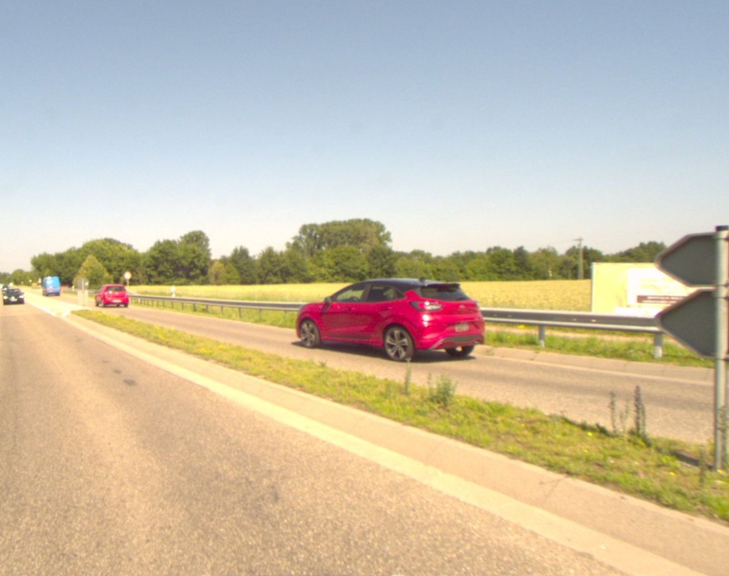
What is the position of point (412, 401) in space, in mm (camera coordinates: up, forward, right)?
(-1323, 7037, 447)

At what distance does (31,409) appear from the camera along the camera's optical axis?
689 centimetres

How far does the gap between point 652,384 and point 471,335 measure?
264cm

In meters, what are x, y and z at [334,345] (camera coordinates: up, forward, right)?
(-1.17, 11.97, -0.78)

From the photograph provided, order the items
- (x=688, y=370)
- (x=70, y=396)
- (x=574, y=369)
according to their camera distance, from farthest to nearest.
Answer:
(x=574, y=369) → (x=70, y=396) → (x=688, y=370)

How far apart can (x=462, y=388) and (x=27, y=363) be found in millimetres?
8629

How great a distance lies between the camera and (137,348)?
1226 centimetres

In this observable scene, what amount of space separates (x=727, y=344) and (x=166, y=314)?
25.8 metres

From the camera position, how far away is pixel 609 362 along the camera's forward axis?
11.1m

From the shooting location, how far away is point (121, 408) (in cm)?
695

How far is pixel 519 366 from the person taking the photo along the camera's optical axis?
1171 centimetres

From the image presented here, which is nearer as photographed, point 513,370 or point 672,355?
point 672,355

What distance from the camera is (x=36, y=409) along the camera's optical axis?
6.87m

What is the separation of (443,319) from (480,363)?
895 mm

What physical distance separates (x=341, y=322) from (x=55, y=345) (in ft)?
26.3

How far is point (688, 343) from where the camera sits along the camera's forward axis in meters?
4.58

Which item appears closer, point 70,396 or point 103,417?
point 103,417

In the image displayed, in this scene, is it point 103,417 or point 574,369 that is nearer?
point 103,417

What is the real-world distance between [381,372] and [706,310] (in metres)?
6.43

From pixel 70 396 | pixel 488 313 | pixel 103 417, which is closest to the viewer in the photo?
pixel 103 417

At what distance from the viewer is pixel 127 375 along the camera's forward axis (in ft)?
31.0

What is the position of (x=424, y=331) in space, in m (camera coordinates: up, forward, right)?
(-0.75, 10.33, 0.83)

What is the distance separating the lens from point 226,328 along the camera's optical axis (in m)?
19.4
